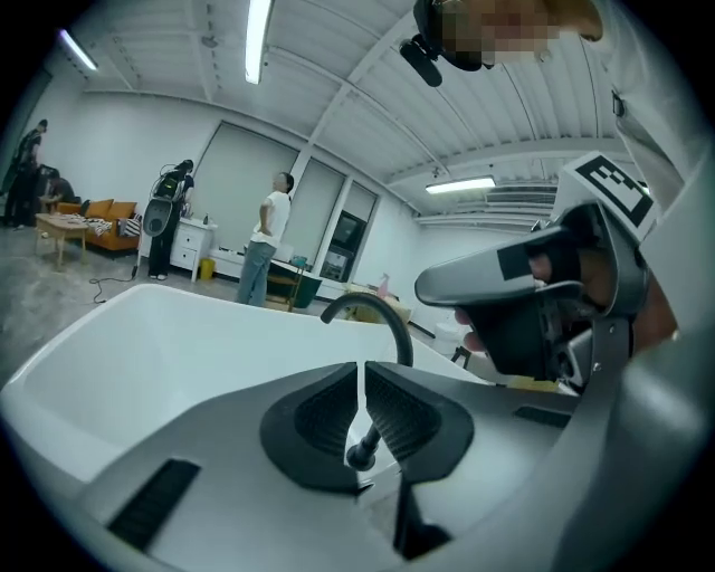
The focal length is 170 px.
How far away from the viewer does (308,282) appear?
7.756 ft

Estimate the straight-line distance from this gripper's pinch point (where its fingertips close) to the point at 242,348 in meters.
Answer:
0.796

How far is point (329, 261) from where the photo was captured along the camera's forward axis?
3.325 meters

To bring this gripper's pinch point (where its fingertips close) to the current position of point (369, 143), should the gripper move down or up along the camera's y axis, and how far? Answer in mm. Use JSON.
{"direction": "up", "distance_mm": 2279}

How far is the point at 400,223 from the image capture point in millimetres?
3692

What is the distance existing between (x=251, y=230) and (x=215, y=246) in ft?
2.145

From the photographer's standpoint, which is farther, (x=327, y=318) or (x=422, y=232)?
(x=422, y=232)

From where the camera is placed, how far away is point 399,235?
12.288ft

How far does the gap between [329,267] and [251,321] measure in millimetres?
2726

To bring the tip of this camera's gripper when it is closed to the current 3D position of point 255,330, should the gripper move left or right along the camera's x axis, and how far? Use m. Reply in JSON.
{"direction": "left", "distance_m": 0.486}

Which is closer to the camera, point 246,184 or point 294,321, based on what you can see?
point 294,321

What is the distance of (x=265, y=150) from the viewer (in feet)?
6.973

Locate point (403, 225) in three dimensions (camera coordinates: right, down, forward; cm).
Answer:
(103.3, -137.5, 374.0)

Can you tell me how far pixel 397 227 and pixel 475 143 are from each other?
2.318 m

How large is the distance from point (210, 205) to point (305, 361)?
282.8 cm

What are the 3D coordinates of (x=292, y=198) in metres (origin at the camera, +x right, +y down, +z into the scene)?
(-1.153, -1.471, 2.594)

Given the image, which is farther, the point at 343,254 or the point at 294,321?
the point at 343,254

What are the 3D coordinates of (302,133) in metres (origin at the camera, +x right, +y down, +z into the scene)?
(-0.917, -2.416, 2.089)

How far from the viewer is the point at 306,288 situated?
93.86 inches

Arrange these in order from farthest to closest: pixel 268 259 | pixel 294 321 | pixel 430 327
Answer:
pixel 430 327
pixel 268 259
pixel 294 321

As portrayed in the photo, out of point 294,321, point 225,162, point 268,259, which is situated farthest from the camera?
point 225,162

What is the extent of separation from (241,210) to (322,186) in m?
1.466

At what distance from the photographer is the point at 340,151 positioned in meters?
2.487

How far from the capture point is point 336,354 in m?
0.913

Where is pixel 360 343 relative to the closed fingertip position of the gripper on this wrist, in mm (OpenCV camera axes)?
(-3, 317, 901)

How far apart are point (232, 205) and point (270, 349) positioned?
263.7 centimetres

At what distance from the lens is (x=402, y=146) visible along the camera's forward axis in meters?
2.071
